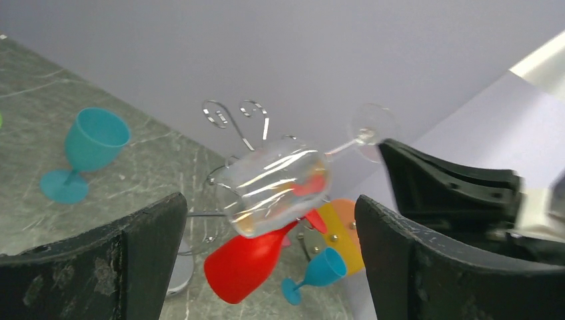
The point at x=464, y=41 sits 86.9 cm from the camera.
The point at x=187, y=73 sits 78.6 cm from the camera.
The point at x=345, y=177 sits 117.4 cm from the camera.
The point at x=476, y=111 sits 99.4 cm from the camera.
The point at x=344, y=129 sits 101.3 cm from the camera.
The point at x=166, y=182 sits 71.5 cm from the camera.
